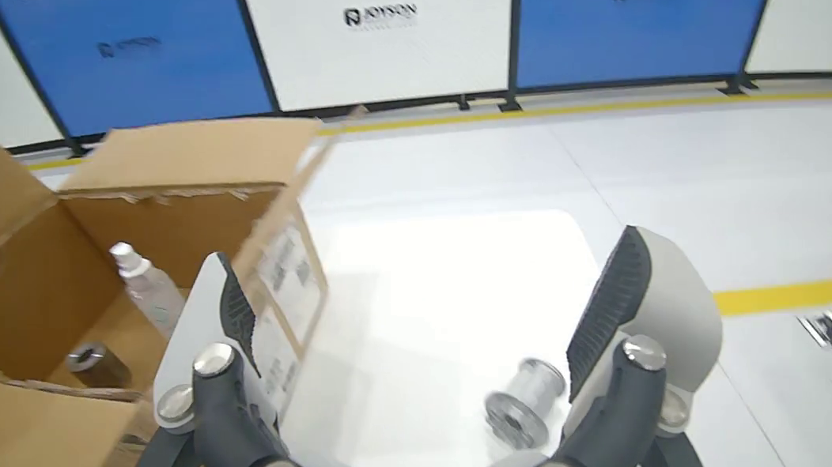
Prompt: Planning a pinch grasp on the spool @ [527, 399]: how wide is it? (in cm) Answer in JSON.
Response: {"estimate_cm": 4.8}

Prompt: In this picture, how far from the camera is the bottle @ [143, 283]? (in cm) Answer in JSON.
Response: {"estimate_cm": 36.7}

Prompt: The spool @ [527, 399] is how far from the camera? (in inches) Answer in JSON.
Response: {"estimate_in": 12.3}

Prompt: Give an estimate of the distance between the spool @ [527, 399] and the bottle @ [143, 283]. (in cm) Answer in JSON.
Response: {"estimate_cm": 36.8}

